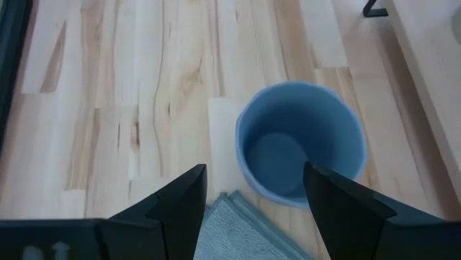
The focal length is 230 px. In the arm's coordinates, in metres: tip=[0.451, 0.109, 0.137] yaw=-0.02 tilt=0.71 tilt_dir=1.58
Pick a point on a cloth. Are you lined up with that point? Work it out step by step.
Cloth: pixel (238, 231)
Going straight down, the gripper lands at: (250, 186)
Gap right in the image: about -0.009 m
Gap up in the image: about -0.030 m
Image right, in the arm's axes = (cos(yaw), sin(yaw)) = (cos(-0.02), sin(-0.02)) = (1.000, -0.020)
Image up, in the arm's axes = (-sin(yaw), cos(yaw)) = (0.020, 1.000)
Move = gap right * image right + gap up * image up = -0.009 * (1.000, -0.020) + (-0.030) * (0.020, 1.000) = (-0.010, -0.030) m
Goal = tip + move = (0.451, 0.109) + (-0.010, -0.030) = (0.441, 0.079) m
Distance to move = sqrt((-0.010)^2 + (-0.030)^2) = 0.032 m
Lined up (within 0.02 m)? 0.032 >= 0.02, so no
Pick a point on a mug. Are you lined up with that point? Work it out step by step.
Mug: pixel (302, 145)
Going straight down, the gripper lands at: (250, 186)
Gap right in the image: about 0.059 m
Gap up in the image: about 0.054 m
Image right, in the arm's axes = (cos(yaw), sin(yaw)) = (cos(-0.02), sin(-0.02)) = (1.000, -0.020)
Image up, in the arm's axes = (-sin(yaw), cos(yaw)) = (0.020, 1.000)
Move = gap right * image right + gap up * image up = 0.059 * (1.000, -0.020) + 0.054 * (0.020, 1.000) = (0.060, 0.053) m
Goal = tip + move = (0.451, 0.109) + (0.060, 0.053) = (0.511, 0.162) m
Distance to move = sqrt(0.060^2 + 0.053^2) = 0.080 m
Lined up (within 0.02 m)? 0.080 >= 0.02, so no
